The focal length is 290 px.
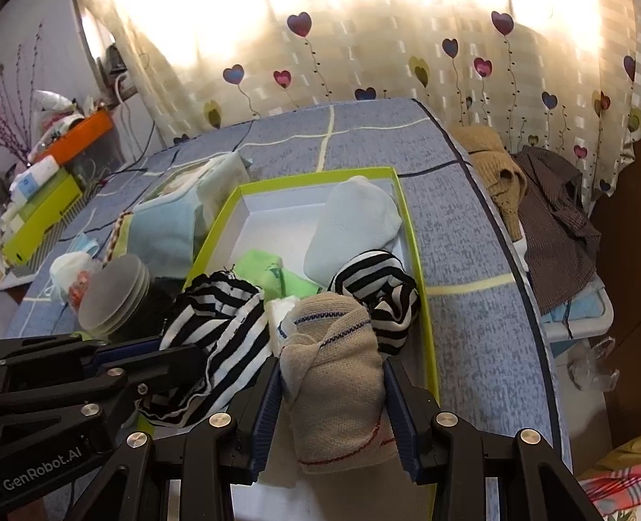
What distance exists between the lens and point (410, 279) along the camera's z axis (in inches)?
5.92

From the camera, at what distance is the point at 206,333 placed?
130 millimetres

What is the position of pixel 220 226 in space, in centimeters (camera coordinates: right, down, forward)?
(-8.6, -3.0, 23.7)

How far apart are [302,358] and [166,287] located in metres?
0.151

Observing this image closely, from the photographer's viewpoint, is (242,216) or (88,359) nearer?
(88,359)

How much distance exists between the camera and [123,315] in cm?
15.6

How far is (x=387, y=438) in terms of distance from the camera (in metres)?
0.097

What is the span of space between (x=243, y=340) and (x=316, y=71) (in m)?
0.647

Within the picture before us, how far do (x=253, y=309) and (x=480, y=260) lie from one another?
15.7 centimetres

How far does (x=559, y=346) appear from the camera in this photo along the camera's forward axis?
1.627ft

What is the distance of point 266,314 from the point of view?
0.480 ft

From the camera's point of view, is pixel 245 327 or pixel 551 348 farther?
pixel 551 348

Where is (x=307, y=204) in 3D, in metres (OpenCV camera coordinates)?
(-0.013, -0.054, 0.277)

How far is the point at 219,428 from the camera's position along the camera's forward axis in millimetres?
69

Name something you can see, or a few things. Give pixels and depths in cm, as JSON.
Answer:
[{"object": "beige sock", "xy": [332, 383], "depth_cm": 9.8}]

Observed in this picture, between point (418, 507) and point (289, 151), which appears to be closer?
point (418, 507)

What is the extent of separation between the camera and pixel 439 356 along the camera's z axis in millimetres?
150

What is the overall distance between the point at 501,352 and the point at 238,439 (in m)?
0.147
